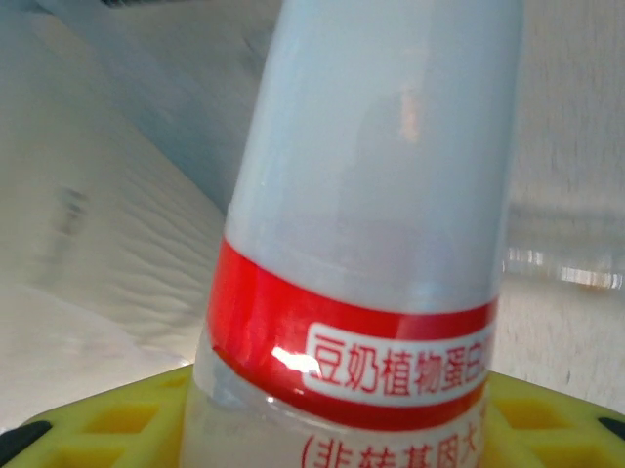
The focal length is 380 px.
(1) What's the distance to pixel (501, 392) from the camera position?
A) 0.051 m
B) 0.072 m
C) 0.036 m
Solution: B
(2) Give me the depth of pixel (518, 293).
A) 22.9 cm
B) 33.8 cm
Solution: B
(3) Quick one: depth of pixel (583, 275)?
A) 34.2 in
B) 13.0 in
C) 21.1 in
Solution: B
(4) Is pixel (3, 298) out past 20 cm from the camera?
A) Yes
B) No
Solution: A
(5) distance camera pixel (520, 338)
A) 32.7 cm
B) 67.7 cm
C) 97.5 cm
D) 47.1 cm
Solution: A
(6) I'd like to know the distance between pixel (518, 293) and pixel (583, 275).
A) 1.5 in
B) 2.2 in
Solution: B
